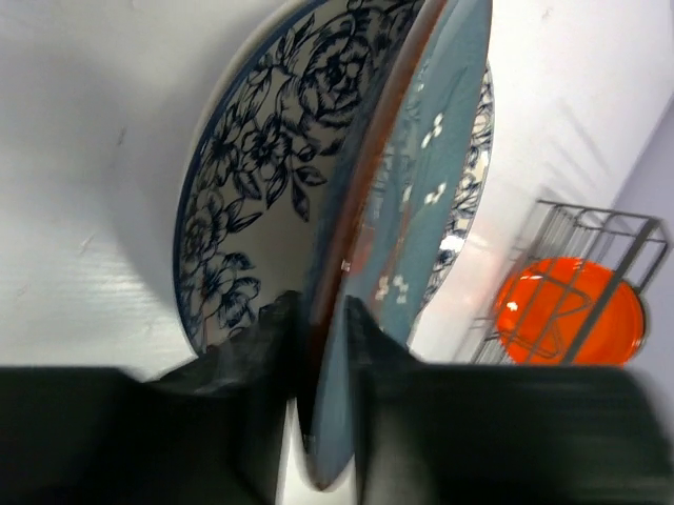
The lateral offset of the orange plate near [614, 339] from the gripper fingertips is 12.4 in right.
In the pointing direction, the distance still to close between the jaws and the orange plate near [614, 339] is 5.5 in.
